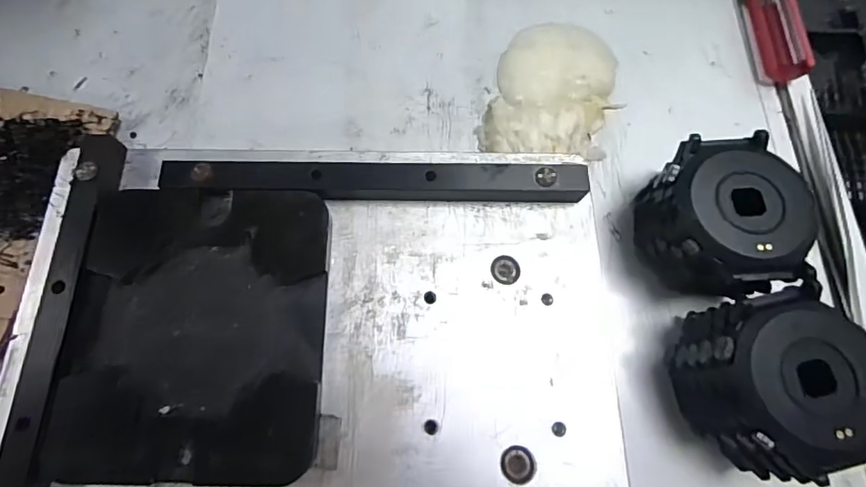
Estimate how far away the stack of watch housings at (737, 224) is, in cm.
20.4
